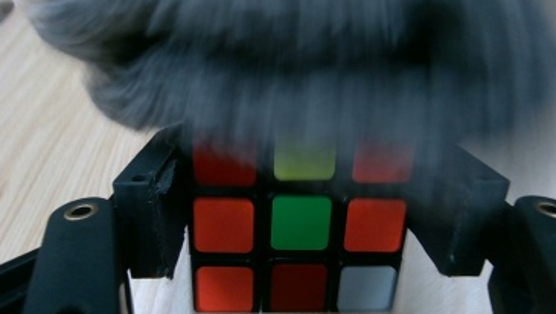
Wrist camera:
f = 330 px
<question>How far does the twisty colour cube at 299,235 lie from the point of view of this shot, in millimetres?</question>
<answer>approximately 86 mm</answer>
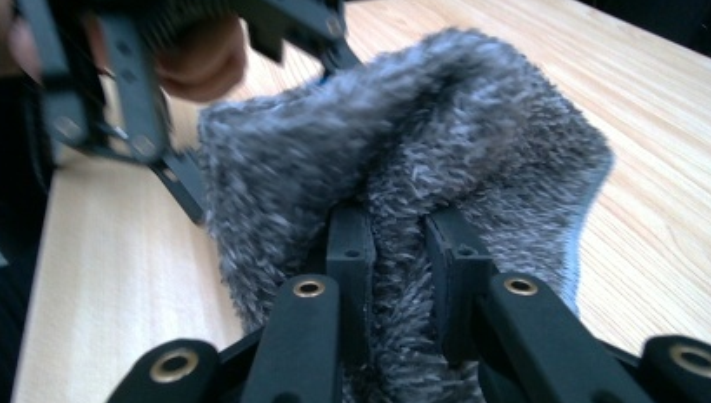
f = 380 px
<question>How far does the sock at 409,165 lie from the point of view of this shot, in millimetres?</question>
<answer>approximately 87 mm</answer>
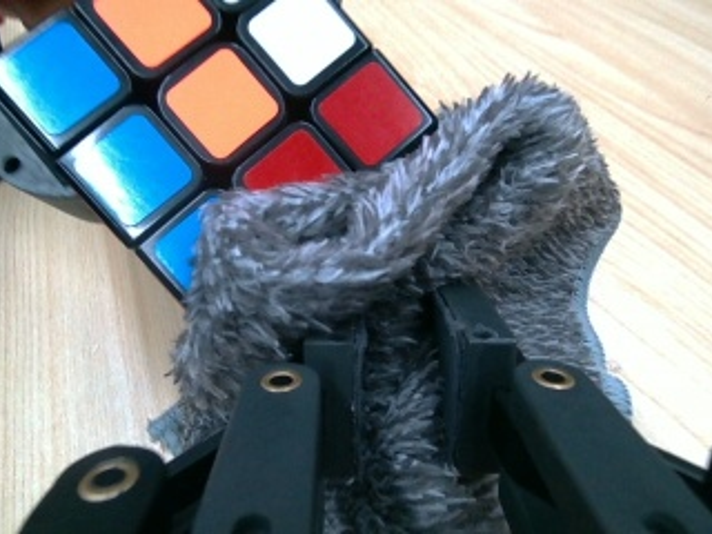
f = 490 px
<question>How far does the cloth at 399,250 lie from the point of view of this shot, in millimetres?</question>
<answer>approximately 77 mm</answer>
